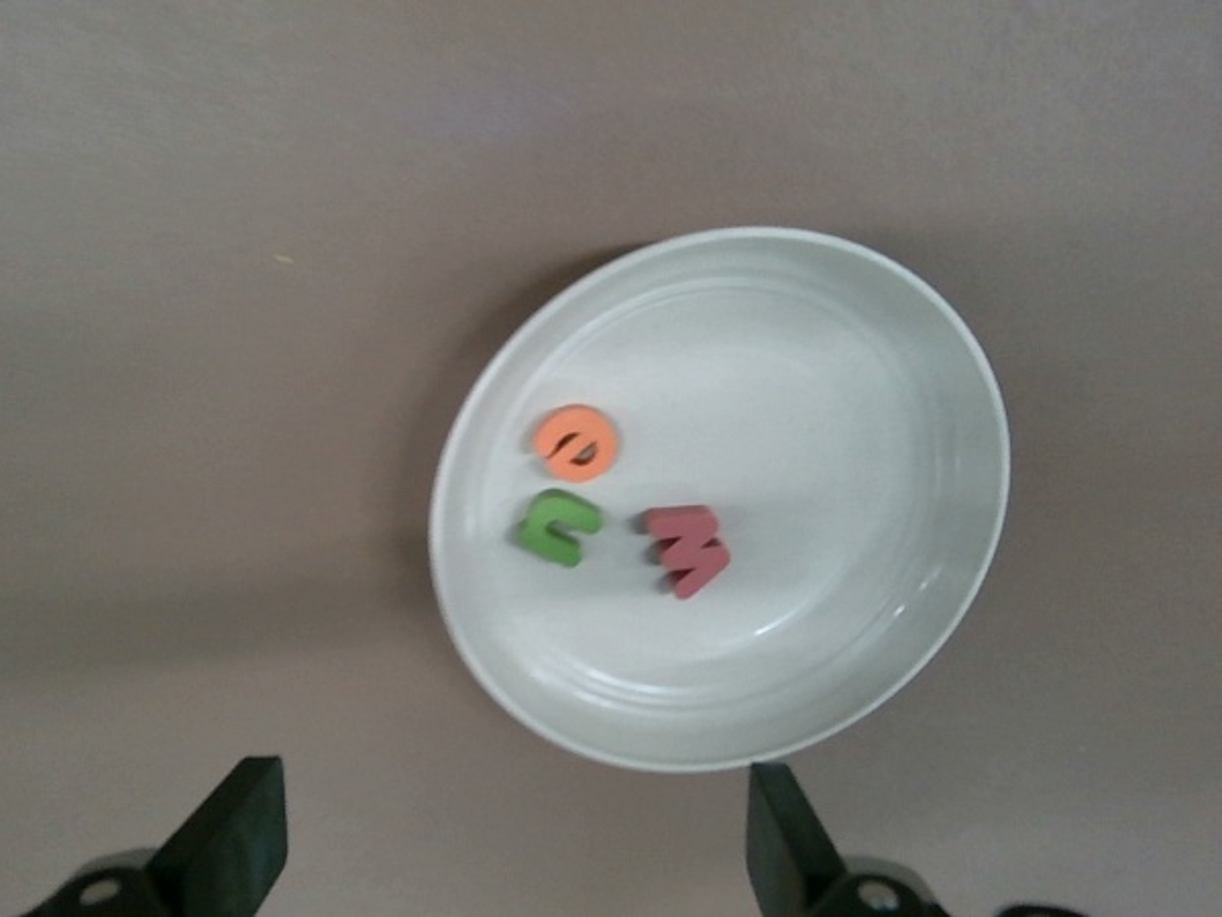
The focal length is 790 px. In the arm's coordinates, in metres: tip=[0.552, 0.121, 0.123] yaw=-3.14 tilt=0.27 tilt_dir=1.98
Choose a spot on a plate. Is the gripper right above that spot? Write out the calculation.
Plate: at (937, 614)
Going straight down, the gripper lands at: (503, 544)
Error right in the picture ≈ 0.159 m
Error up in the picture ≈ -0.033 m
Picture right, in the arm's axes = (cos(yaw), sin(yaw)) = (cos(-3.14), sin(-3.14)) = (-1.000, -0.002)
Picture up, in the arm's axes = (-sin(yaw), cos(yaw)) = (0.002, -1.000)
Move = error right × picture right + error up × picture up = 0.159 × (-1.000, -0.002) + (-0.033) × (0.002, -1.000) = (-0.159, 0.033) m
New position = tip + move = (0.552, 0.121) + (-0.159, 0.033) = (0.393, 0.154) m
Distance to move = √((-0.159)² + 0.033²) = 0.162 m
Lined up (within 0.02 m)? 0.162 ≥ 0.02, so no
